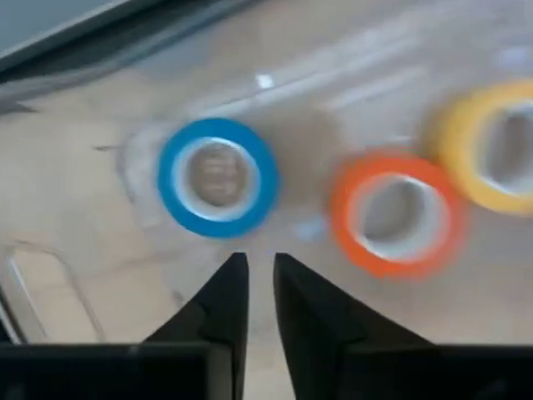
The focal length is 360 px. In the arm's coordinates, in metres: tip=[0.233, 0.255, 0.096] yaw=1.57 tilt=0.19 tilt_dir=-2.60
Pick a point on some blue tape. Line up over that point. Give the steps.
Blue tape: pixel (218, 178)
Spot straight below the gripper: (259, 214)
Gap right in the picture ≈ -0.024 m
Gap up in the picture ≈ 0.014 m
Picture right, in the arm's axes = (cos(yaw), sin(yaw)) = (cos(1.57), sin(1.57)) = (0.001, 1.000)
Picture up, in the arm's axes = (-sin(yaw), cos(yaw)) = (-1.000, 0.001)
Move = gap right × picture right + gap up × picture up = -0.024 × (0.001, 1.000) + 0.014 × (-1.000, 0.001) = (-0.014, -0.024) m
New position = tip + move = (0.233, 0.255) + (-0.014, -0.024) = (0.219, 0.231) m
Length of the move = √((-0.014)² + (-0.024)²) = 0.028 m
Lined up to begin with (within 0.02 m)? 0.028 ≥ 0.02, so no
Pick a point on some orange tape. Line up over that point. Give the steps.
Orange tape: pixel (395, 213)
Spot straight below the gripper: (259, 214)
Gap right in the picture ≈ 0.071 m
Gap up in the picture ≈ -0.002 m
Picture right, in the arm's axes = (cos(yaw), sin(yaw)) = (cos(1.57), sin(1.57)) = (0.001, 1.000)
Picture up, in the arm's axes = (-sin(yaw), cos(yaw)) = (-1.000, 0.001)
Move = gap right × picture right + gap up × picture up = 0.071 × (0.001, 1.000) + (-0.002) × (-1.000, 0.001) = (0.002, 0.071) m
New position = tip + move = (0.233, 0.255) + (0.002, 0.071) = (0.235, 0.326) m
Length of the move = √(0.002² + 0.071²) = 0.071 m
Lined up to begin with (within 0.02 m)? 0.071 ≥ 0.02, so no
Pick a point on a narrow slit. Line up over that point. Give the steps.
Narrow slit: pixel (258, 275)
Spot straight below the gripper: (259, 214)
Gap right in the picture ≈ -0.001 m
Gap up in the picture ≈ -0.045 m
Picture right, in the arm's axes = (cos(yaw), sin(yaw)) = (cos(1.57), sin(1.57)) = (0.001, 1.000)
Picture up, in the arm's axes = (-sin(yaw), cos(yaw)) = (-1.000, 0.001)
Move = gap right × picture right + gap up × picture up = -0.001 × (0.001, 1.000) + (-0.045) × (-1.000, 0.001) = (0.045, -0.001) m
New position = tip + move = (0.233, 0.255) + (0.045, -0.001) = (0.278, 0.254) m
Length of the move = √(0.045² + (-0.001)²) = 0.045 m
Lined up to begin with (within 0.02 m)? 0.045 ≥ 0.02, so no
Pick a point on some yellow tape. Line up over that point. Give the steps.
Yellow tape: pixel (507, 143)
Spot straight below the gripper: (259, 214)
Gap right in the picture ≈ 0.117 m
Gap up in the picture ≈ 0.034 m
Picture right, in the arm's axes = (cos(yaw), sin(yaw)) = (cos(1.57), sin(1.57)) = (0.001, 1.000)
Picture up, in the arm's axes = (-sin(yaw), cos(yaw)) = (-1.000, 0.001)
Move = gap right × picture right + gap up × picture up = 0.117 × (0.001, 1.000) + 0.034 × (-1.000, 0.001) = (-0.034, 0.117) m
New position = tip + move = (0.233, 0.255) + (-0.034, 0.117) = (0.199, 0.372) m
Length of the move = √((-0.034)² + 0.117²) = 0.122 m
Lined up to begin with (within 0.02 m)? 0.122 ≥ 0.02, so no
